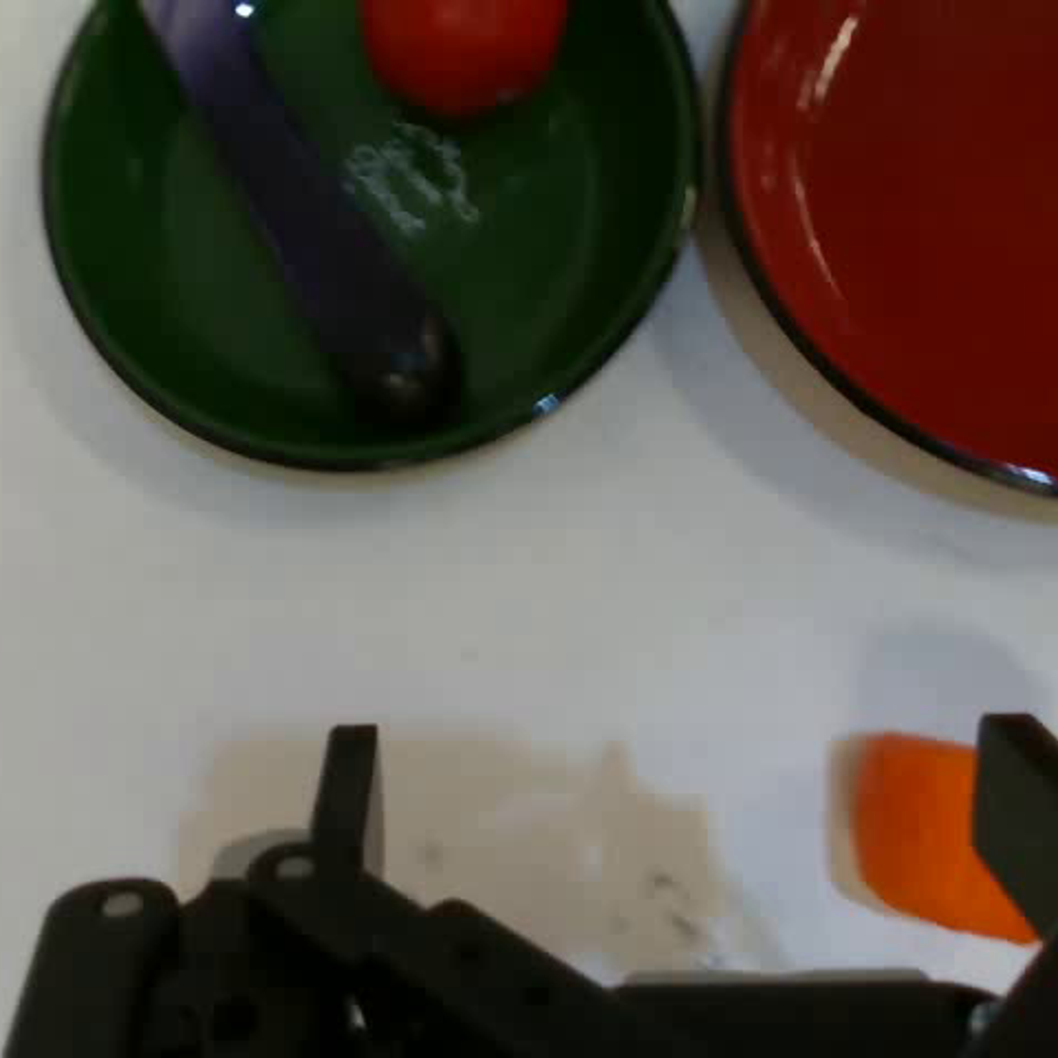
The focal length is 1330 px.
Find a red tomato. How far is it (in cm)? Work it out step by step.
Position in the image: (459, 45)
Opposite edges: (369, 58), (552, 58)
Size in the image = 552 - 369 = 183 px
Real size ≈ 6.1 cm
Depth = focal length × real size / size in the image = 1330 × 6.1 / 183 = 44.3 cm
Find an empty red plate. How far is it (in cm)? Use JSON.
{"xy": [955, 199], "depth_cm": 43.4}
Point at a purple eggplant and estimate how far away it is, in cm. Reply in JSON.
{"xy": [305, 223], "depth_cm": 44.0}
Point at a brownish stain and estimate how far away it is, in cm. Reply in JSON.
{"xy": [558, 829], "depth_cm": 42.0}
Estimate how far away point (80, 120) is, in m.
0.466
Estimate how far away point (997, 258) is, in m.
0.428
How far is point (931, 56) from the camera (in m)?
0.444
